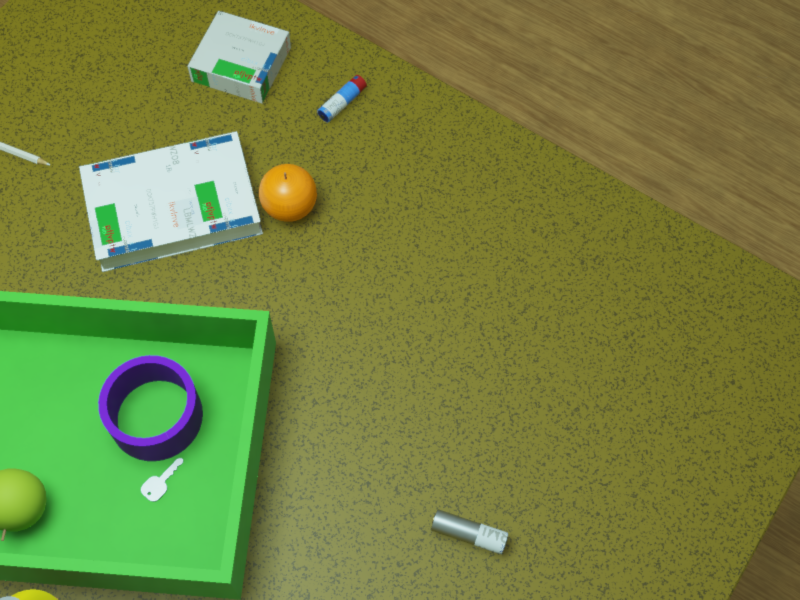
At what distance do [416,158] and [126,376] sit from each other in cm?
40.1

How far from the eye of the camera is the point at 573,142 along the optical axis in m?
2.182

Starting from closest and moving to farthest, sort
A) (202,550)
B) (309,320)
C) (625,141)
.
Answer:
(202,550), (309,320), (625,141)

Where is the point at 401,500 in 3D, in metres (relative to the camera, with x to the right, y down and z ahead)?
(0.001, 0.193, 1.045)

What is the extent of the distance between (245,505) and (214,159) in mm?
394

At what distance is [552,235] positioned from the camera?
117.4 centimetres

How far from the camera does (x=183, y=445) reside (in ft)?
3.447

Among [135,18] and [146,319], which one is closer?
[146,319]

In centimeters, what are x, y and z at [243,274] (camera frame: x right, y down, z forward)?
(-16.6, -2.7, 114.9)

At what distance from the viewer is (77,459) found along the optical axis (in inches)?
41.54

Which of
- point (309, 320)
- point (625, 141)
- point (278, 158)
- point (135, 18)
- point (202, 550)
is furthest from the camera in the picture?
point (625, 141)

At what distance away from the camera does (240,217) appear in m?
1.147

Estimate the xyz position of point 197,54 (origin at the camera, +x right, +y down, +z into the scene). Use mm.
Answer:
(-231, -280, 1237)

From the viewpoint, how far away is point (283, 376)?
1.099 meters

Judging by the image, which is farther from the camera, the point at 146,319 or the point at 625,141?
the point at 625,141

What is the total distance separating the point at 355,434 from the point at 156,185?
34.7cm

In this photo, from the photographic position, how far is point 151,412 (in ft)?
3.534

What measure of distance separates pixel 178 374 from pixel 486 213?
37.7 centimetres

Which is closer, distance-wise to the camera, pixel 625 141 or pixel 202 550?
pixel 202 550

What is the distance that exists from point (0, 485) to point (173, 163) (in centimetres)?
38.8

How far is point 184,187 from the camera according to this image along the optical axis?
1.163m

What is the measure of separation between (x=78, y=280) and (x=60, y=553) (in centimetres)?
28.8

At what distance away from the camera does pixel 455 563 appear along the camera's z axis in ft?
3.343
